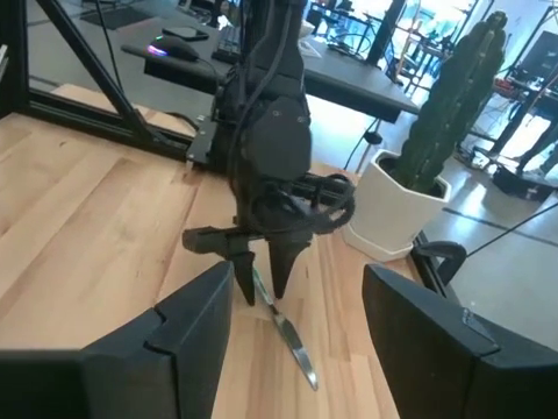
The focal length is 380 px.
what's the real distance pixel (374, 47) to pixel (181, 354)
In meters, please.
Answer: 1.485 meters
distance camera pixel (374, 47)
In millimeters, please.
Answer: 1366 millimeters
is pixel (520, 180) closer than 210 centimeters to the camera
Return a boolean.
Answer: false
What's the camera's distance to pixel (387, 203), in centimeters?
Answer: 56.3 centimeters
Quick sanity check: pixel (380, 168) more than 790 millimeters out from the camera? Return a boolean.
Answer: false
